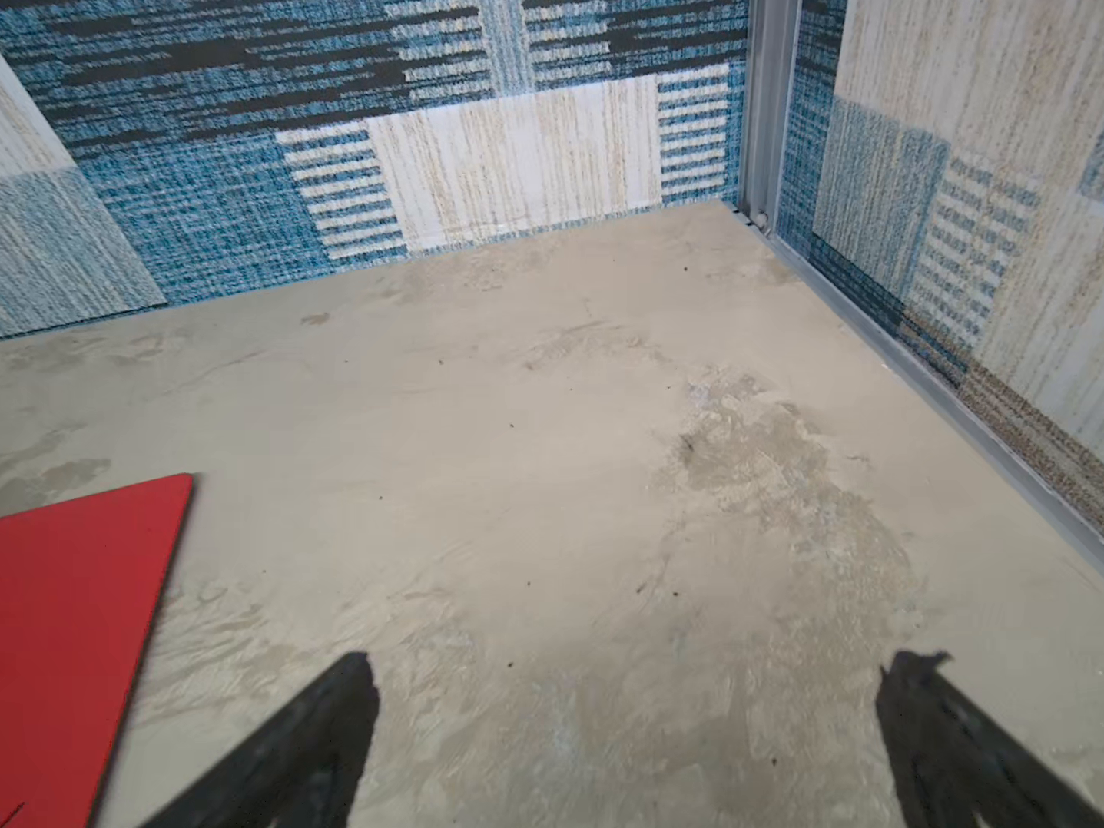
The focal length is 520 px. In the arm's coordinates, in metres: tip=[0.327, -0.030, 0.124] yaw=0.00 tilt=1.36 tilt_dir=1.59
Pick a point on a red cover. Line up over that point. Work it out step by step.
Red cover: pixel (31, 593)
Spot straight below the gripper: below the image
Error right in the image ≈ -0.295 m
Error up in the image ≈ 0.099 m
Image right, in the arm's axes = (cos(yaw), sin(yaw)) = (cos(0.00), sin(0.00)) = (1.000, 0.000)
Image up, in the arm's axes = (-sin(yaw), cos(yaw)) = (0.000, 1.000)
Move = error right * image right + error up * image up = -0.295 * (1.000, 0.000) + 0.099 * (0.000, 1.000) = (-0.295, 0.099) m
Target = tip + move = (0.327, -0.030) + (-0.295, 0.099) = (0.032, 0.069) m
Length of the move = sqrt((-0.295)^2 + 0.099^2) = 0.311 m
Lined up already (within 0.02 m)? 0.311 >= 0.02, so no
